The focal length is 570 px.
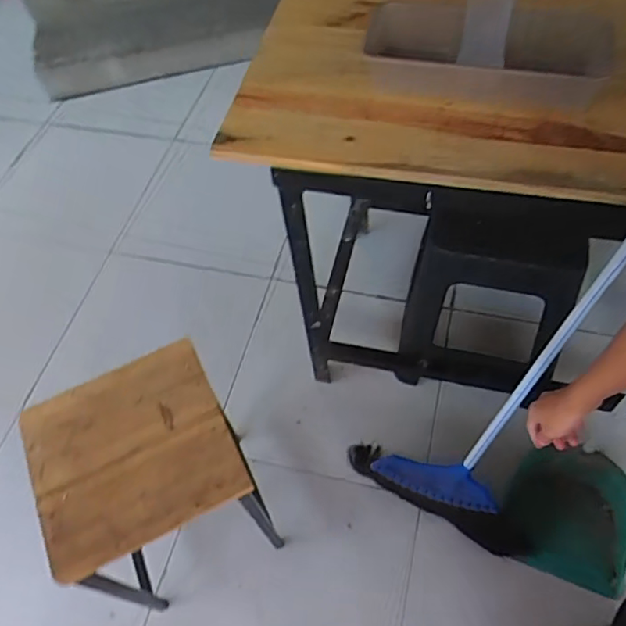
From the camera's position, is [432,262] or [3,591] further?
[3,591]

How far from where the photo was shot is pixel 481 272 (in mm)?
1026

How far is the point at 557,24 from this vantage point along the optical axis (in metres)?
0.865

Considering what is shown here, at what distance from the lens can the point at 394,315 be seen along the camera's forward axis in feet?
4.811

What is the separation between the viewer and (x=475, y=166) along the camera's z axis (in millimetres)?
768

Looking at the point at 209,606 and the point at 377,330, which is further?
the point at 377,330

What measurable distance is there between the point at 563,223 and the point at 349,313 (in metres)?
0.694

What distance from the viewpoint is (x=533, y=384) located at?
90.5 cm

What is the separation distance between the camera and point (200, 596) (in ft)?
3.807

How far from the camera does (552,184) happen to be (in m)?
0.735

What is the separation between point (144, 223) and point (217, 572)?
40.26 inches

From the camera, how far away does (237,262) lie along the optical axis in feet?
5.251

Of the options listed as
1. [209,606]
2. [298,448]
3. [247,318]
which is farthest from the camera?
[247,318]

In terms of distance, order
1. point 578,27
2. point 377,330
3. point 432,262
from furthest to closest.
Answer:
point 377,330 > point 432,262 > point 578,27

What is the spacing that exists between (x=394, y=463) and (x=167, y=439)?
482mm

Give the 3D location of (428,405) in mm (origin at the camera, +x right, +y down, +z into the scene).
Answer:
(271, 215, 1323)

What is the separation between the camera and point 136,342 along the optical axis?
1.598 metres

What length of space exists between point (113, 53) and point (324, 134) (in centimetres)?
158.7

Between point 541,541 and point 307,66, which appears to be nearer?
point 307,66

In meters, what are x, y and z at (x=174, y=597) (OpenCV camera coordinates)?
(-0.274, 0.566, 1.151)

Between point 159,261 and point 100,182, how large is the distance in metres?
0.437

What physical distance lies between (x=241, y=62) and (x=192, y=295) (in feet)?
3.351

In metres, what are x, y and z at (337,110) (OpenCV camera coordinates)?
(0.037, -0.306, 0.856)
